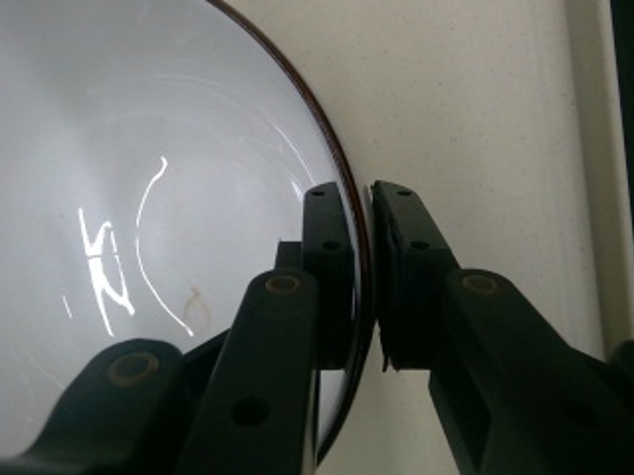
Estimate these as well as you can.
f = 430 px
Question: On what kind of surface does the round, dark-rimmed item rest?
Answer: A pale, cream-coloured surface

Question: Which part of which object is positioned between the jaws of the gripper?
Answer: The dark rim of the white dish

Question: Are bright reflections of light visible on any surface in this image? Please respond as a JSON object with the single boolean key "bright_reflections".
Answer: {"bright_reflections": true}

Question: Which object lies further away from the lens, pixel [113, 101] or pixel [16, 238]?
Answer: pixel [16, 238]

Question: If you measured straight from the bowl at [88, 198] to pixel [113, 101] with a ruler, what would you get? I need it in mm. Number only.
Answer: 39

